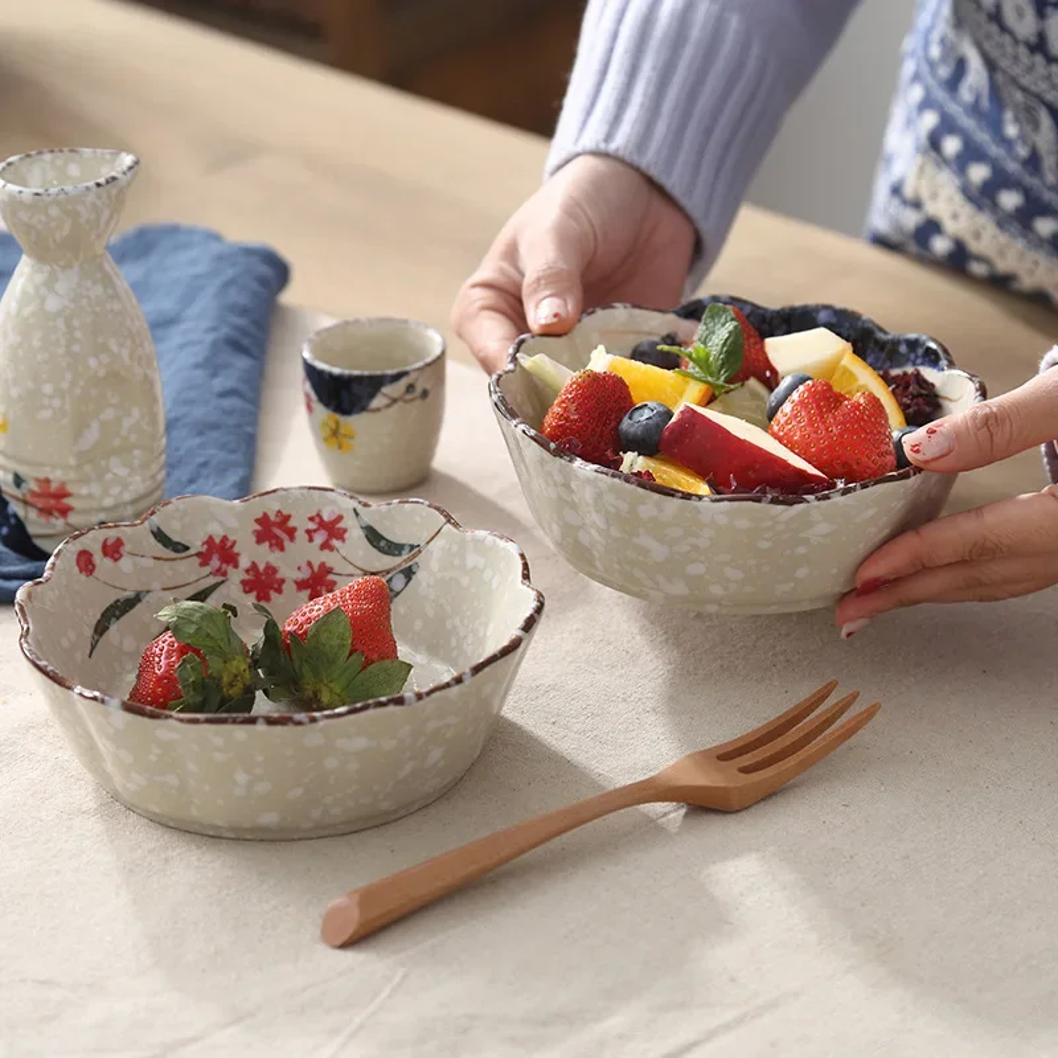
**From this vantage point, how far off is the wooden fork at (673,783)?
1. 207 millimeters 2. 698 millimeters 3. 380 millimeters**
2. 698 millimeters

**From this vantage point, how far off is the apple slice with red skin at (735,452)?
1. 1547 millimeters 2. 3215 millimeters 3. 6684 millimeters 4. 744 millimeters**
4. 744 millimeters

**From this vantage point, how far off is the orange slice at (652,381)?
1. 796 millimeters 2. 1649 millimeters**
1. 796 millimeters

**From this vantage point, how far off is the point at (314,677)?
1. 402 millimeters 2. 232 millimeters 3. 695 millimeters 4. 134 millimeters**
3. 695 millimeters

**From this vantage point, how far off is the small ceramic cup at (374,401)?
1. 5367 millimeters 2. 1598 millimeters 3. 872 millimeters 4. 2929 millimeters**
3. 872 millimeters

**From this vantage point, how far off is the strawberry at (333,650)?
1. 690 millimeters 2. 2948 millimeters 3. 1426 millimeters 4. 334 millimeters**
1. 690 millimeters

